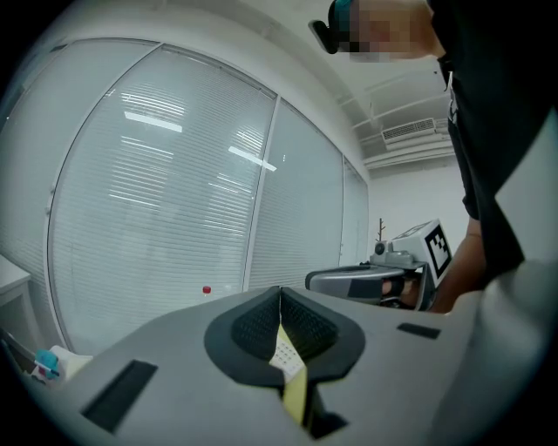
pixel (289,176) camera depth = 0.96 m
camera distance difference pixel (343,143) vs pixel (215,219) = 1.02 m
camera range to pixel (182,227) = 0.55 m
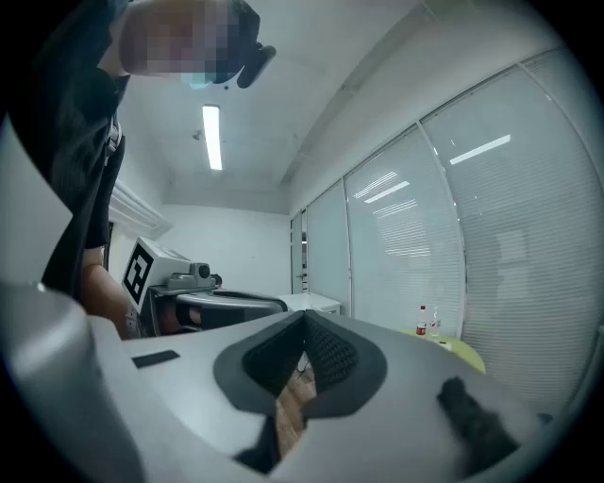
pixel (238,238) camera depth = 3.09 m
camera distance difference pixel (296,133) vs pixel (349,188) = 0.50 m
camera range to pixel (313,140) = 2.51 m
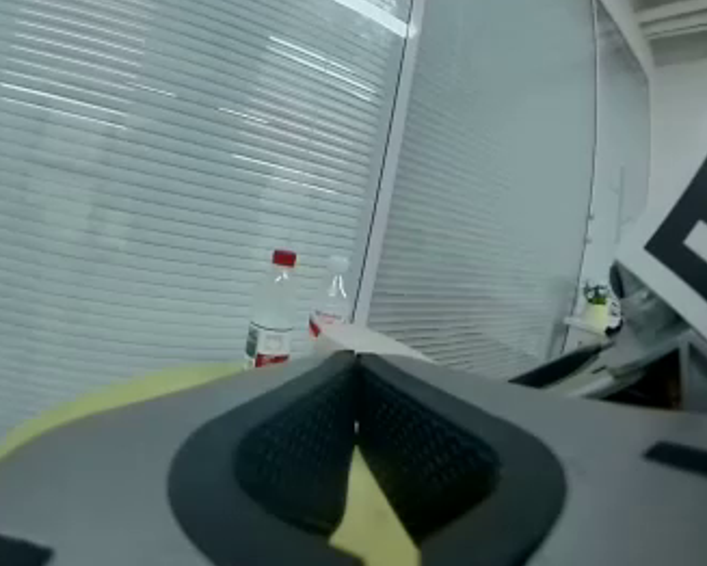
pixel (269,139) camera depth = 0.55 m
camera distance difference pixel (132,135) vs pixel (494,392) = 0.36 m
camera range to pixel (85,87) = 0.37 m
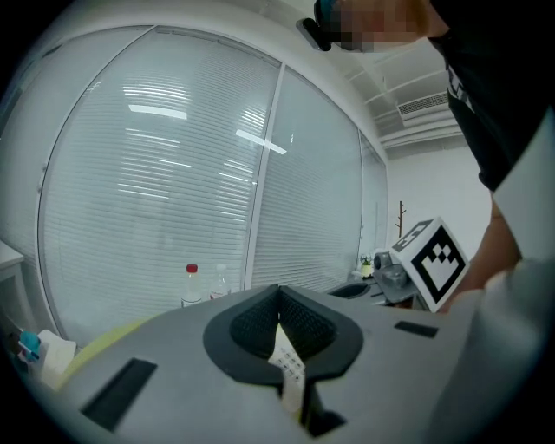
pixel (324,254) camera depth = 0.87 m
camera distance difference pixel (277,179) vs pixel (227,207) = 0.11 m
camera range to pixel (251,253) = 0.57 m
